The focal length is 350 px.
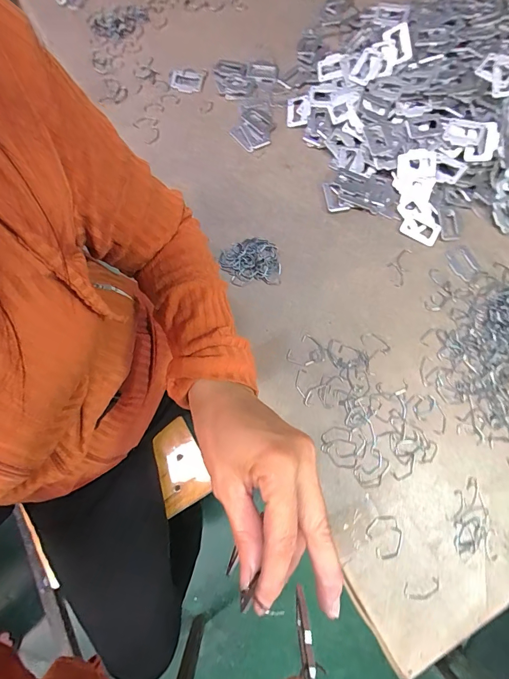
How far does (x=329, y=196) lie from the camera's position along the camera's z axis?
0.529 meters

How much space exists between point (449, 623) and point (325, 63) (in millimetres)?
801

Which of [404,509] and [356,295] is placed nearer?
[404,509]

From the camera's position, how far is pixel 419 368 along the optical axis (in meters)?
0.477

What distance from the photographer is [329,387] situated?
46.8 cm

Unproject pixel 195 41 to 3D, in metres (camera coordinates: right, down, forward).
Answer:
(-0.104, -0.523, 0.615)

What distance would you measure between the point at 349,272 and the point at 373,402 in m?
0.187

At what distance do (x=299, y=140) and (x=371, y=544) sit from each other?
59.1 cm

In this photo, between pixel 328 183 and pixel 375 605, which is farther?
pixel 328 183

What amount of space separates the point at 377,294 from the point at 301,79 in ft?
1.304

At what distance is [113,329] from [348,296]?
321 mm

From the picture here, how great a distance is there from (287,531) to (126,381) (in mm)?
272

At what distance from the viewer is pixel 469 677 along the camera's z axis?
37.64 inches

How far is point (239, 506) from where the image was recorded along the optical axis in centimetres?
20.6

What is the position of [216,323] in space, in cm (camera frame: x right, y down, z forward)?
(-3.0, -1.2, 27.6)

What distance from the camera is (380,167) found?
53.3 cm

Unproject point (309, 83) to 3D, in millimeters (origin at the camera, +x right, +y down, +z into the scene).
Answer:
(92, -424, 581)

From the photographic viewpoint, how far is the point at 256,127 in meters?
0.563

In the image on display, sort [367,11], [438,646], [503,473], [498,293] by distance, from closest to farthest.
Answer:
[438,646] → [503,473] → [498,293] → [367,11]

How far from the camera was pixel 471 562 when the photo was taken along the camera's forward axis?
0.418 m

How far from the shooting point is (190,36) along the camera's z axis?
617mm

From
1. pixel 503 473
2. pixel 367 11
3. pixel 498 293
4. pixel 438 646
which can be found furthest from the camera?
pixel 367 11

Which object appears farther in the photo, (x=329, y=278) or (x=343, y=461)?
(x=329, y=278)
